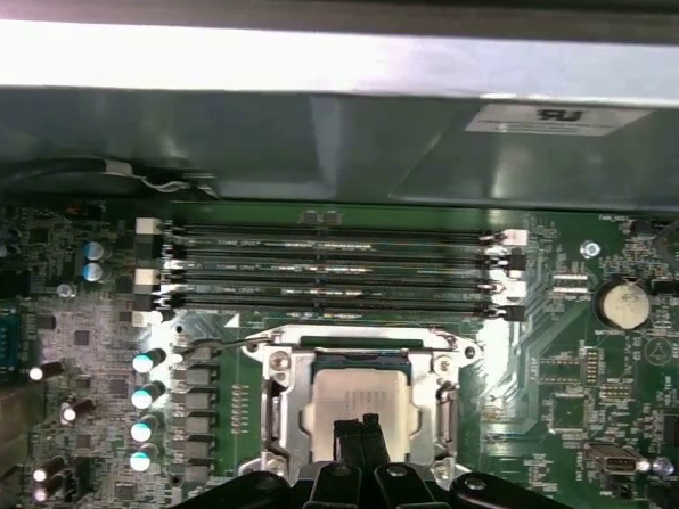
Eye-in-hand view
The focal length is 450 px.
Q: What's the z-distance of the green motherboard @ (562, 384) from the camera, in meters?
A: 0.198 m
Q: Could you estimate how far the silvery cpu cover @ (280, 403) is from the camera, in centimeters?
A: 18.8 cm
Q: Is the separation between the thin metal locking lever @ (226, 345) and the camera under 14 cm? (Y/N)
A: N
